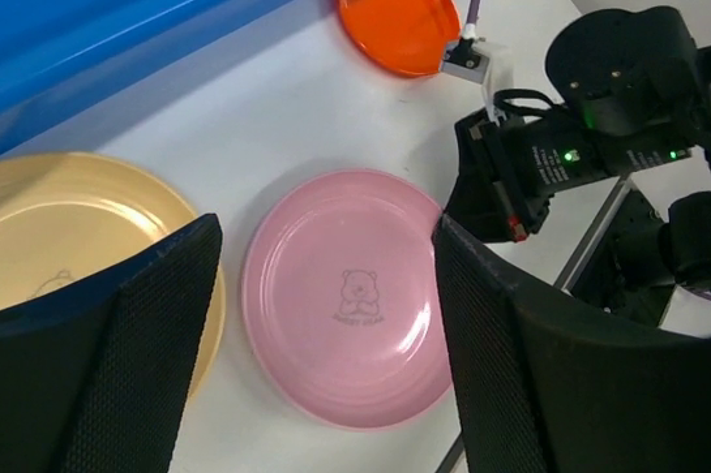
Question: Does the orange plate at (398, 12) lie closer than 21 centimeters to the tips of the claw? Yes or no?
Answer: No.

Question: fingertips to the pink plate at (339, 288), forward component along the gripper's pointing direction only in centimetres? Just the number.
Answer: 10.7

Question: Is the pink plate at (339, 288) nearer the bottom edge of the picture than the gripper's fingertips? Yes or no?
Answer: Yes.

